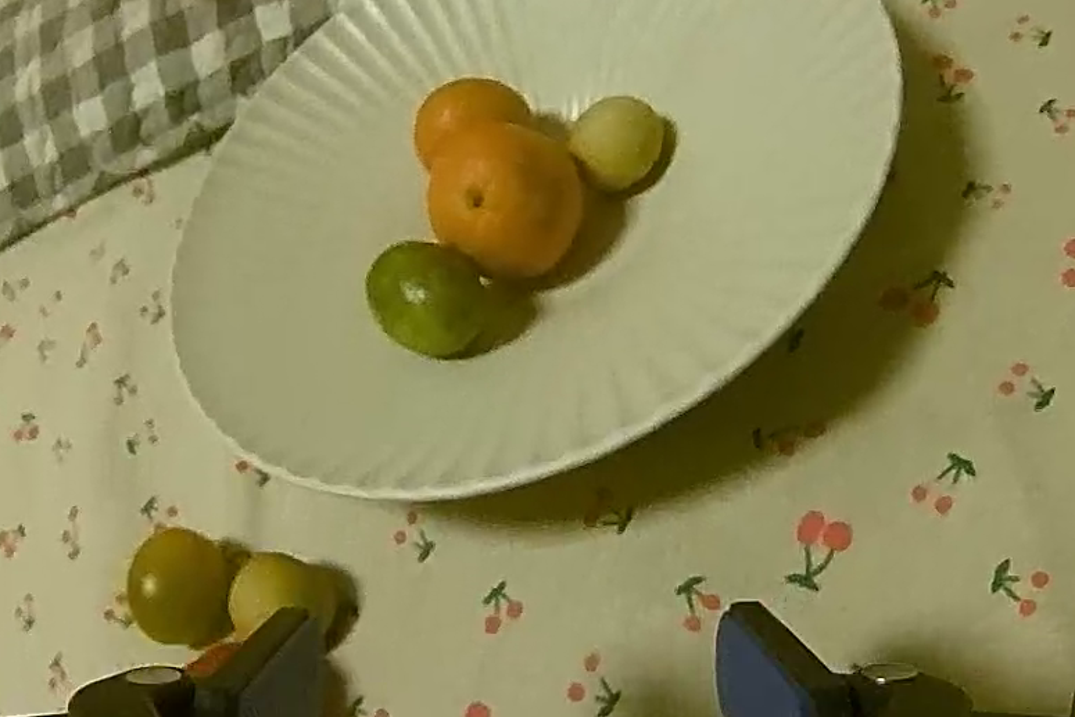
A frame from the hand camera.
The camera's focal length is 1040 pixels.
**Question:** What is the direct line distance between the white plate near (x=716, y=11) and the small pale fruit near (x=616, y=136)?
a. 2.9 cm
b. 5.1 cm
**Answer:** b

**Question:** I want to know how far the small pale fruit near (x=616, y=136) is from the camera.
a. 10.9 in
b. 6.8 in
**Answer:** a

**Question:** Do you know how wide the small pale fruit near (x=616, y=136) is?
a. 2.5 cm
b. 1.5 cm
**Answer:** a

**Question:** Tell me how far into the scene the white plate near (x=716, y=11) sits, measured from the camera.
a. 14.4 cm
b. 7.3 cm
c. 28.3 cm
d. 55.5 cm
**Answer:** c

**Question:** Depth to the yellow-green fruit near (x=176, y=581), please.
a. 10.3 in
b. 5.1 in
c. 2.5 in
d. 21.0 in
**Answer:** a

